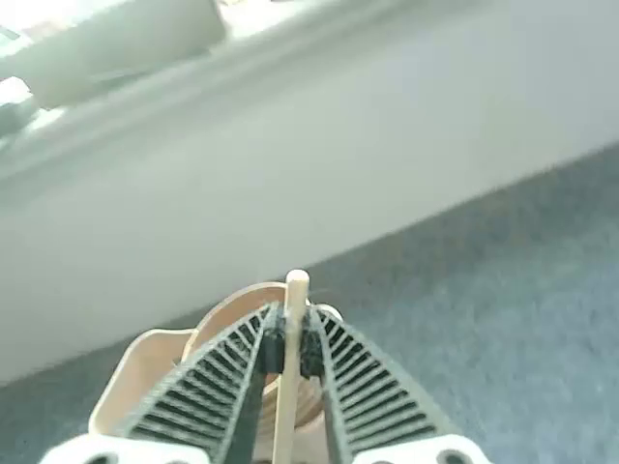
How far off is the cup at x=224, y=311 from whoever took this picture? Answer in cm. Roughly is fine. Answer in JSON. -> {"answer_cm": 25}
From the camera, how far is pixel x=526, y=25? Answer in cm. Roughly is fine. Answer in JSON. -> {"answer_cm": 43}
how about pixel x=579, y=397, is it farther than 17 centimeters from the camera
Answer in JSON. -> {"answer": true}
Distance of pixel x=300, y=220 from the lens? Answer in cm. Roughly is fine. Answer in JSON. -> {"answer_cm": 52}
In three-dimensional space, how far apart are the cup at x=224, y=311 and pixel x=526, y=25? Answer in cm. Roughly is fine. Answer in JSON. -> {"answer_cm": 40}
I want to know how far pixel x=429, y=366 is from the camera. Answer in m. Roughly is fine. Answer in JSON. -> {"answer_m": 0.37}
